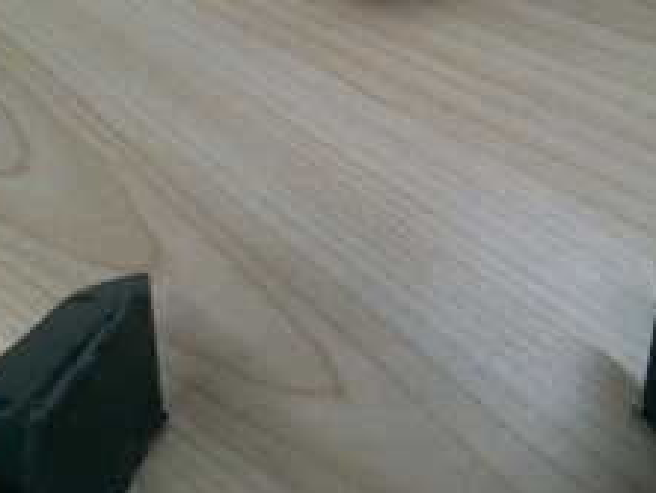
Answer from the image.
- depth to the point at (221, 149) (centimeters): 13
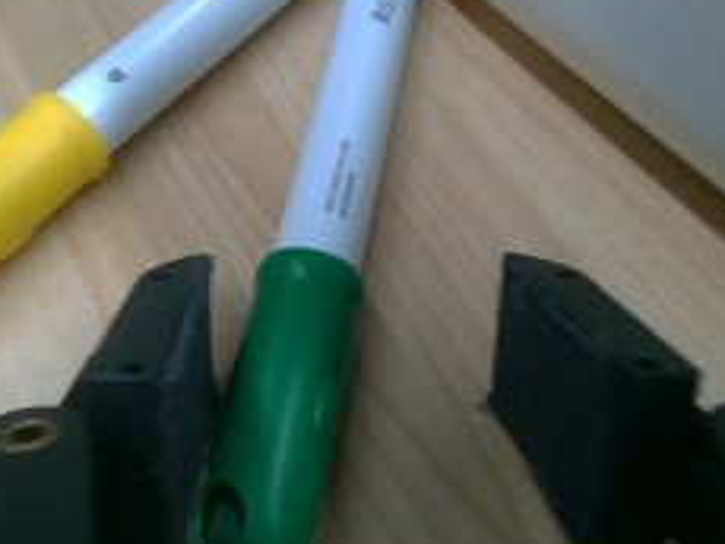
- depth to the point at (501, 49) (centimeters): 15
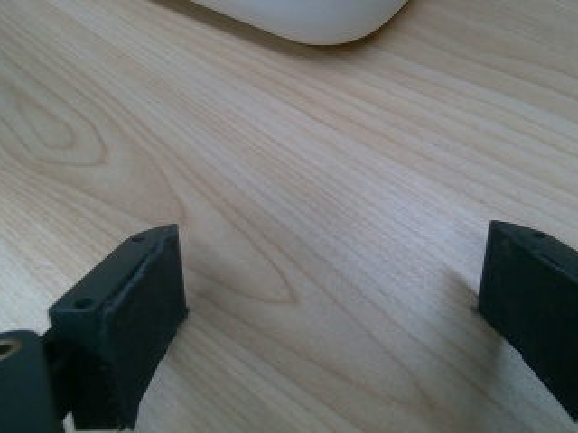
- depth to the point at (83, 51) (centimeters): 15
